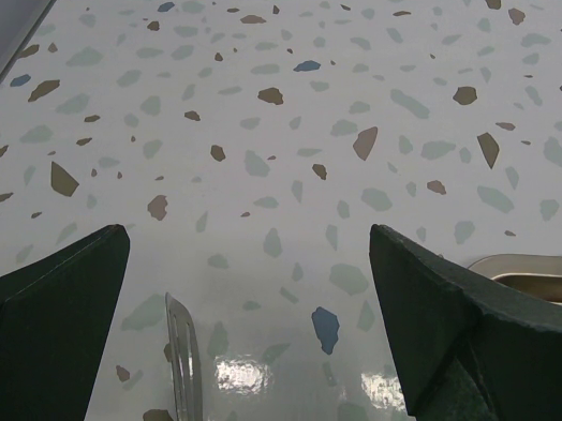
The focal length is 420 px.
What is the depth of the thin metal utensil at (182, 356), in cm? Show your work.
Actual size ≈ 1.3 cm
Edges: (172, 357), (198, 355)
Size in the image = √((198 − 172)² + (357 − 355)²) = 26 px
Depth = focal length × actual size / size in the image = 420 × 1.3 / 26 = 21.0 cm
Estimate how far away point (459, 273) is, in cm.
9.9
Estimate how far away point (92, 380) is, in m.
0.119
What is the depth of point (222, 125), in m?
0.277
